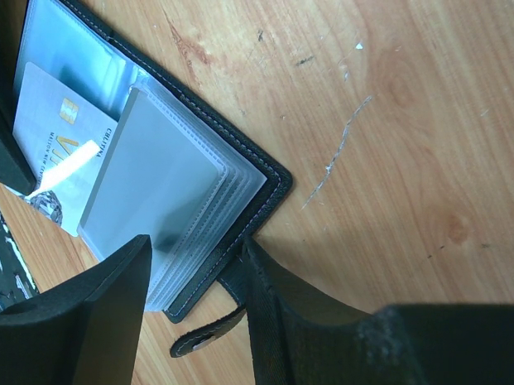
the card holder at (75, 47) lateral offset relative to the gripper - left: 5.4 cm
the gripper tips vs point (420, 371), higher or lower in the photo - higher
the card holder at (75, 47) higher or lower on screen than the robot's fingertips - higher
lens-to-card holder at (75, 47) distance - 16.1 cm
